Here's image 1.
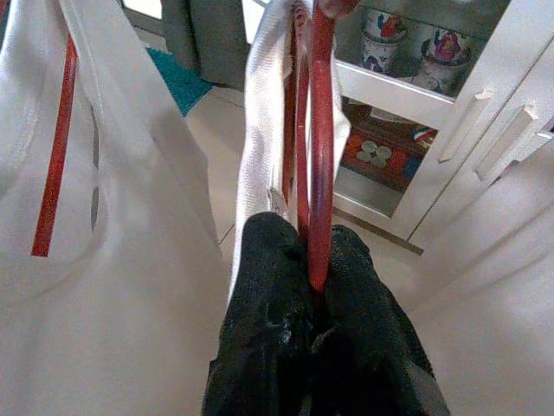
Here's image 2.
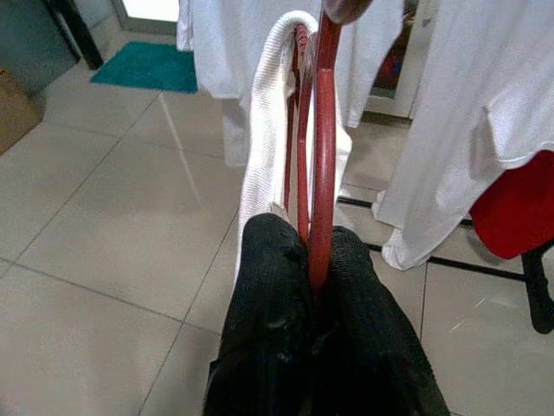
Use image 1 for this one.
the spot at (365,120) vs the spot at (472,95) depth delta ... 314 mm
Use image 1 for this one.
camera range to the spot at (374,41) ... 670 mm
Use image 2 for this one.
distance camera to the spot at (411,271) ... 916 mm
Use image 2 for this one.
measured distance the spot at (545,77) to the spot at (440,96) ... 212 mm
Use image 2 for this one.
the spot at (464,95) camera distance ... 544 mm
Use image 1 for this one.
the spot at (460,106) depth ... 531 mm
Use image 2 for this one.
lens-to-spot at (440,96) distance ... 622 mm
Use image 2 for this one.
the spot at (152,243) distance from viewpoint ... 1009 mm
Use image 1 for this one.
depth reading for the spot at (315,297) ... 70 mm
